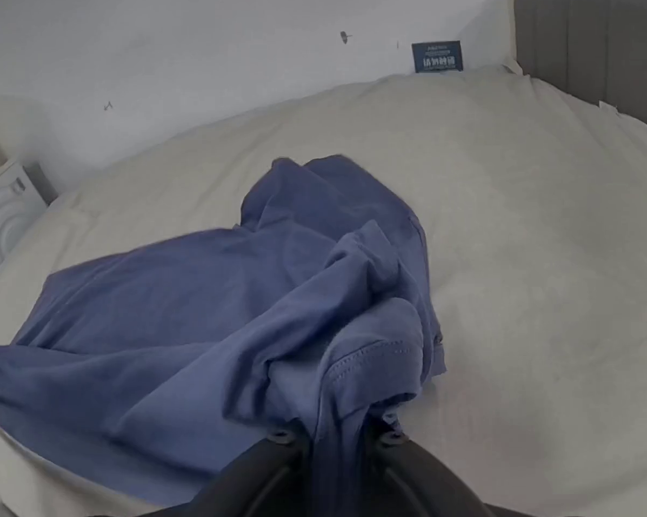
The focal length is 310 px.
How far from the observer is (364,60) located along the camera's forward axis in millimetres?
919

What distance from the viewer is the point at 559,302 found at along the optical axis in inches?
7.52

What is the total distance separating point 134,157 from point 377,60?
94.2 cm

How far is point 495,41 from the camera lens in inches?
31.69

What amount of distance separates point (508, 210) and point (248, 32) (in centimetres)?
103.3

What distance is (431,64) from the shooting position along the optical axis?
0.904 m

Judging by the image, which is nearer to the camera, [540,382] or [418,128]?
[540,382]

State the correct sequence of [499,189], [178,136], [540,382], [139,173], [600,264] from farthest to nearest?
[178,136]
[139,173]
[499,189]
[600,264]
[540,382]

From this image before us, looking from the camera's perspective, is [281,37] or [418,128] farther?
[281,37]

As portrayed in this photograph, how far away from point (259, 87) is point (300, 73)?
155mm

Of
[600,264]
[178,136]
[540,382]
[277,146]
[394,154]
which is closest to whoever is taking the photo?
[540,382]

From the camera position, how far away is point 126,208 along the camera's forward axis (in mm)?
566

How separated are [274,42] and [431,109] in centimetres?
67.6

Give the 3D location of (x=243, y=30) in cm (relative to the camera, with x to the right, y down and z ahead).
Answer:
(-27.8, -78.8, 85.5)

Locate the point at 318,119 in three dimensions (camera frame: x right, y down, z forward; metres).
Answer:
(-0.014, -0.311, 0.647)

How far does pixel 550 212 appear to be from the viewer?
260mm

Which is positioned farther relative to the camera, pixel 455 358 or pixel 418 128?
pixel 418 128

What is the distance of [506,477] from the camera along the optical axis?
0.400 ft

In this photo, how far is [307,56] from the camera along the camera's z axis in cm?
92.1

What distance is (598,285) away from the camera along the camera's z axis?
18.7 centimetres

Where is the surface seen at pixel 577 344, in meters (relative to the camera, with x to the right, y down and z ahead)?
(0.180, 0.057, 0.163)

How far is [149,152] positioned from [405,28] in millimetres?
979

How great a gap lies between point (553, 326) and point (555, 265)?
6.4 cm
